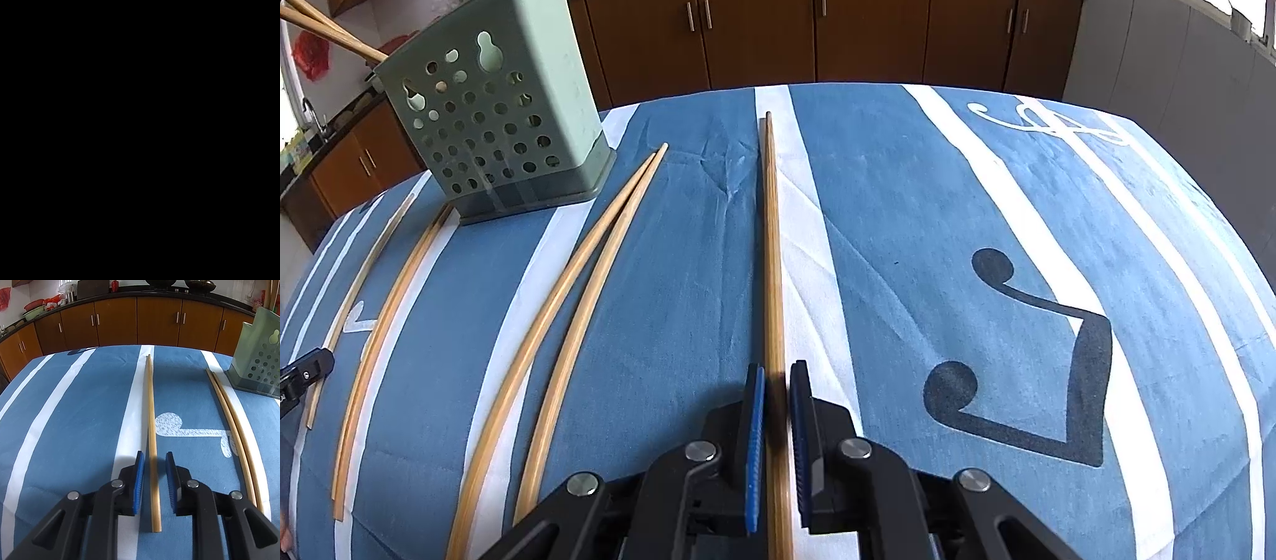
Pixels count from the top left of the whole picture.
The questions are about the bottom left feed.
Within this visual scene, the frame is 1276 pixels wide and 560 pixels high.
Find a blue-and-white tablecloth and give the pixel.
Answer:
[73,421]

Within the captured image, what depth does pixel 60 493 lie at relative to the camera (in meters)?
0.108

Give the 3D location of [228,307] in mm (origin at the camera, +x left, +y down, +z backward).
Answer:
(-734, -997, -791)

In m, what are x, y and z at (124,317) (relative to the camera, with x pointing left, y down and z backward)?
(0.158, -0.895, -1.027)

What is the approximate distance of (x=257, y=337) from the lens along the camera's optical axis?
0.396ft

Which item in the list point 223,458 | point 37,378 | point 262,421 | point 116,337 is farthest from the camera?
point 116,337

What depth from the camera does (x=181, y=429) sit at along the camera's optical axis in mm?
149

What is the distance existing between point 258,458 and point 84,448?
0.191 m

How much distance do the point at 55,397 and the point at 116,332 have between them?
1.233m

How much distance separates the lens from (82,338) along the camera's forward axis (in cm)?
119.4

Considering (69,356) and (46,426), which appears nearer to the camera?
(46,426)

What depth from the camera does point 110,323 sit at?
1080 mm

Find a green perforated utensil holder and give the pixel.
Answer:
[270,360]

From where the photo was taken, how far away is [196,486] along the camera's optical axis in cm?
7.0

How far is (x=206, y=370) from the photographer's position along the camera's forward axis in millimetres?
224

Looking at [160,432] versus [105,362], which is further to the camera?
[105,362]

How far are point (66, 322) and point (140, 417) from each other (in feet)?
4.913

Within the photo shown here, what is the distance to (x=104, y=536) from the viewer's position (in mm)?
41

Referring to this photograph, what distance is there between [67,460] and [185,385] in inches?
6.99
